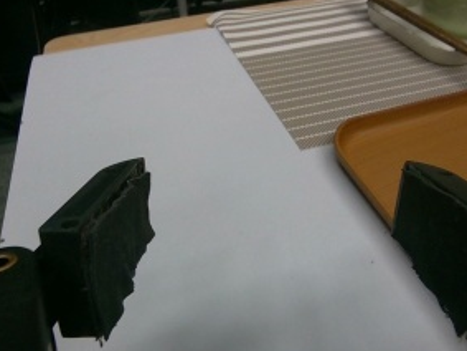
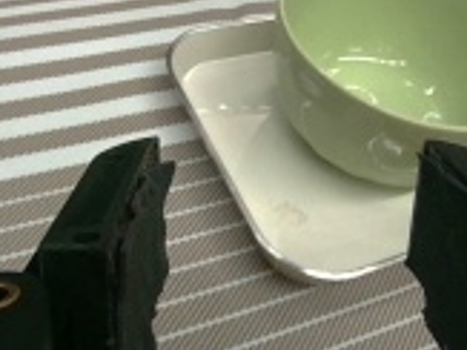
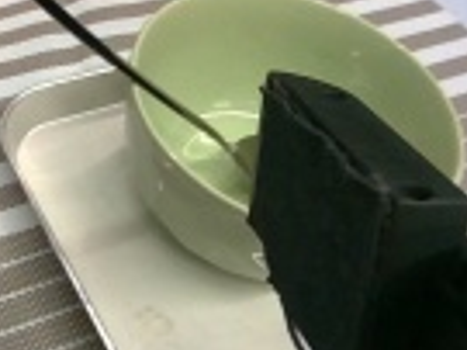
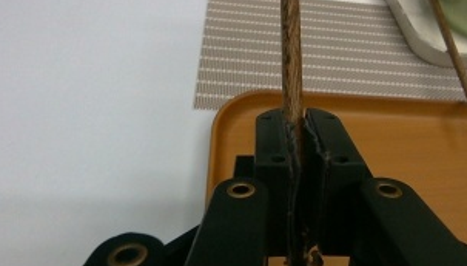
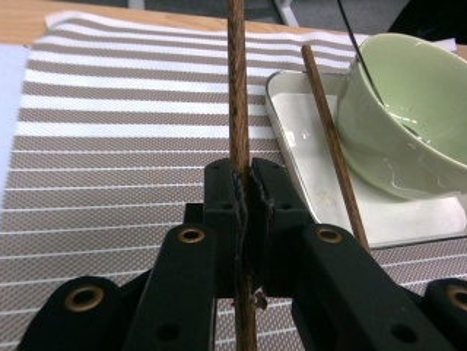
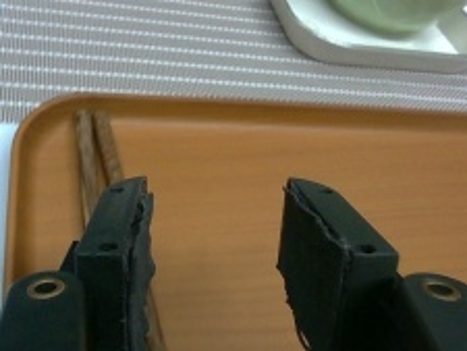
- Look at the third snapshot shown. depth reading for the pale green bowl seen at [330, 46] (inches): 13
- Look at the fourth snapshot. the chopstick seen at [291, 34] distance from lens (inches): 4
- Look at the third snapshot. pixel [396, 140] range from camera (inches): 4
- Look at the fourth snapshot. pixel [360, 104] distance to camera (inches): 8
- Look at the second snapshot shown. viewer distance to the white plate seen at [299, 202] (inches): 11
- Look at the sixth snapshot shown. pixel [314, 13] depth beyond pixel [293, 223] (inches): 9
